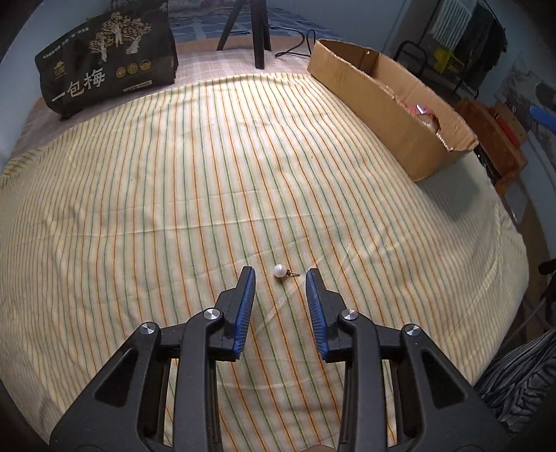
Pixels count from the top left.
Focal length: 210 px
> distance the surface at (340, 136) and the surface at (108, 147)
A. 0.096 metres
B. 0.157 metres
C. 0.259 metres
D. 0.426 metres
C. 0.259 metres
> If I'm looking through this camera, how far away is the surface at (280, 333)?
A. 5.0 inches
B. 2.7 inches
A. 5.0 inches
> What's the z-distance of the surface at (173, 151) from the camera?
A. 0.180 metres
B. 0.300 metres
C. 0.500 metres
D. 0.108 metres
A. 0.180 metres
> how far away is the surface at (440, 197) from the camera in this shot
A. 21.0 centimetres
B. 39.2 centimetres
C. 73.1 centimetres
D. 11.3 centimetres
A. 21.0 centimetres
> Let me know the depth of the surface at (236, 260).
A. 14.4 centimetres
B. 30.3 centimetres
A. 14.4 centimetres
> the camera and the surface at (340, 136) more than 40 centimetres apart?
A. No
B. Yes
A. No
